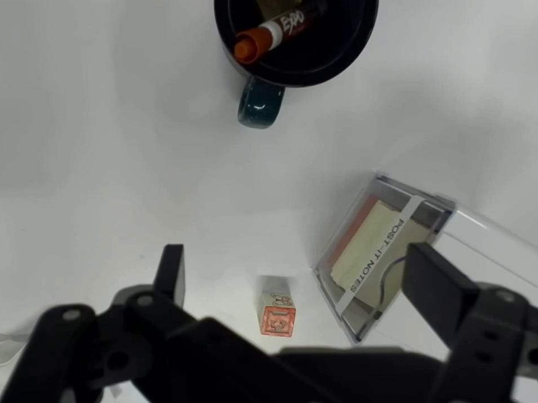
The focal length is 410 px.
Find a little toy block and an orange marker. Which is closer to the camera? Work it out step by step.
Little toy block: at (278, 321), depth ≈ 38.5 cm
Orange marker: at (273, 36), depth ≈ 26.6 cm
Depths: 26.6 < 38.5
Closer to the camera: orange marker
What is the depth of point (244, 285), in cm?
41.2
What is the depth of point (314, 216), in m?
0.394
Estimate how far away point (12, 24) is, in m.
0.345
